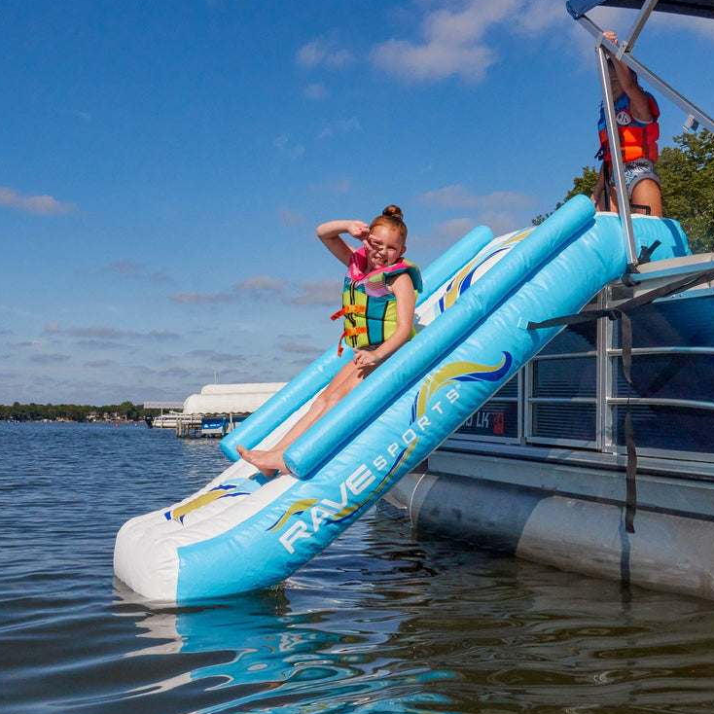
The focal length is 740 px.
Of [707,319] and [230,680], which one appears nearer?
[230,680]

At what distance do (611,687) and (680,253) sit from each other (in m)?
4.03

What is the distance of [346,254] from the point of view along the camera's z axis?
19.4ft

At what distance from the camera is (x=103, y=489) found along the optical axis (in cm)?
1285

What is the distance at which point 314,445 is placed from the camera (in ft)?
15.7

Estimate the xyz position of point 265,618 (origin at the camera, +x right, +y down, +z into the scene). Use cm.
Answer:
(-55, 156, 444)

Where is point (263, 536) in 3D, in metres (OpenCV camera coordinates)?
(-0.59, 1.13, 4.68)

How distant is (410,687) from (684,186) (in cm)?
2393

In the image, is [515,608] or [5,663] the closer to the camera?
[5,663]

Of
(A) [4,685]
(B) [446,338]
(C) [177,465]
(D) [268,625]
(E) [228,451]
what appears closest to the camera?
(A) [4,685]

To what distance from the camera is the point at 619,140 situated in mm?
6056

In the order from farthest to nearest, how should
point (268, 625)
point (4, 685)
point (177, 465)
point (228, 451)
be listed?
1. point (177, 465)
2. point (228, 451)
3. point (268, 625)
4. point (4, 685)

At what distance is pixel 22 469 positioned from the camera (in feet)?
59.2

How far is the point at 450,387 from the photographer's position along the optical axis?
5.18 meters

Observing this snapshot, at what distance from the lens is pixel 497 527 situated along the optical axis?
649cm

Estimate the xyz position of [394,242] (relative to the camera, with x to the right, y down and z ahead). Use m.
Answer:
(0.27, -0.81, 5.28)

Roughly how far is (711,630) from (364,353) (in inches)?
108

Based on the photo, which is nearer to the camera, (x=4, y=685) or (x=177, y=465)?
(x=4, y=685)

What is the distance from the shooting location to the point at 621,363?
5.95m

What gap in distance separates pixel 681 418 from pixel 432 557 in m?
2.41

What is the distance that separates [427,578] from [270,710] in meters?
2.79

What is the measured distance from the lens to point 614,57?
6.00 m

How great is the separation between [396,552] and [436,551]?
1.20 feet
